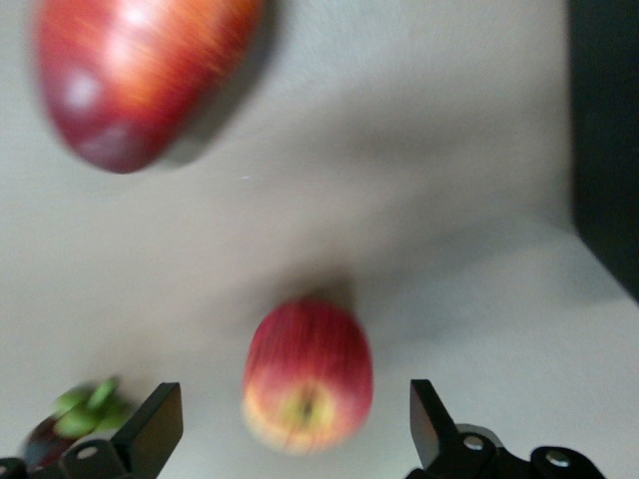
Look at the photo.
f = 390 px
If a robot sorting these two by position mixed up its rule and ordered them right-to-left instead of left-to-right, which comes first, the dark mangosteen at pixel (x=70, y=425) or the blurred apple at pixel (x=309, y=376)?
The blurred apple
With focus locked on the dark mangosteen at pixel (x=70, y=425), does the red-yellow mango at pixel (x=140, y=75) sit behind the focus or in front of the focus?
In front of the focus
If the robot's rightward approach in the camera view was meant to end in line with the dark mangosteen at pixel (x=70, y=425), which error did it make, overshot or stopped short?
Overshot
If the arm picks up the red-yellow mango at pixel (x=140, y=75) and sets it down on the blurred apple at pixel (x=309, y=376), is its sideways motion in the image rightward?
Yes
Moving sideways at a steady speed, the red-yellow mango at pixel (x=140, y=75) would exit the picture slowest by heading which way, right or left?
Right
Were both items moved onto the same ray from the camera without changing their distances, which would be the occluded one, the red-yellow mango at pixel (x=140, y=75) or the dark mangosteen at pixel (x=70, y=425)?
The dark mangosteen
